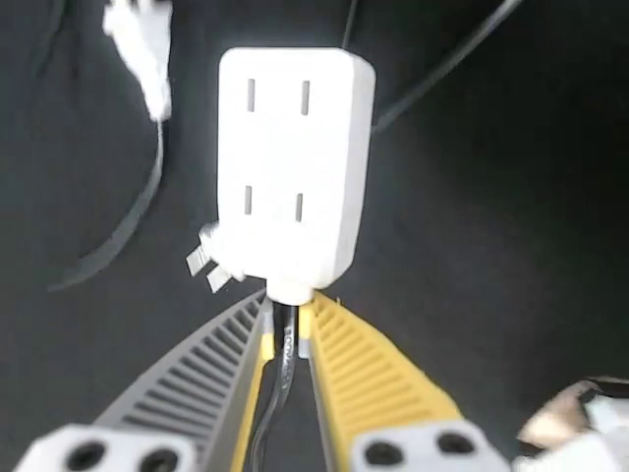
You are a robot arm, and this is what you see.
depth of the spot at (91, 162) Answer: 0.200 meters
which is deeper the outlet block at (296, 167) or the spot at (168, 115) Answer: The spot at (168, 115)
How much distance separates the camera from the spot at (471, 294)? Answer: 0.215 meters
